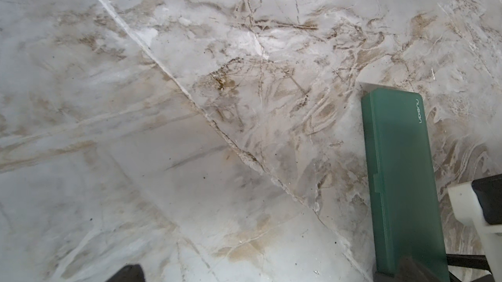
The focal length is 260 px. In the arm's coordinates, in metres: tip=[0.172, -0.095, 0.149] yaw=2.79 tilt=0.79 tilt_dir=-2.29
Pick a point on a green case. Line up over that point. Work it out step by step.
Green case: at (406, 219)
Spot straight below the gripper: (215, 232)
Error right in the picture ~ 0.180 m
Error up in the picture ~ 0.008 m
Picture right, in the arm's axes = (cos(yaw), sin(yaw)) = (cos(2.79), sin(2.79)) = (-0.939, 0.344)
Picture up, in the arm's axes = (-sin(yaw), cos(yaw)) = (-0.344, -0.939)
Move = error right * picture right + error up * picture up = 0.180 * (-0.939, 0.344) + 0.008 * (-0.344, -0.939) = (-0.172, 0.054) m
Target = tip + move = (0.172, -0.095) + (-0.172, 0.054) = (0.000, -0.041) m
Distance to move = sqrt((-0.172)**2 + 0.054**2) = 0.180 m
Lined up to begin with (within 0.02 m)? 0.180 >= 0.02, so no
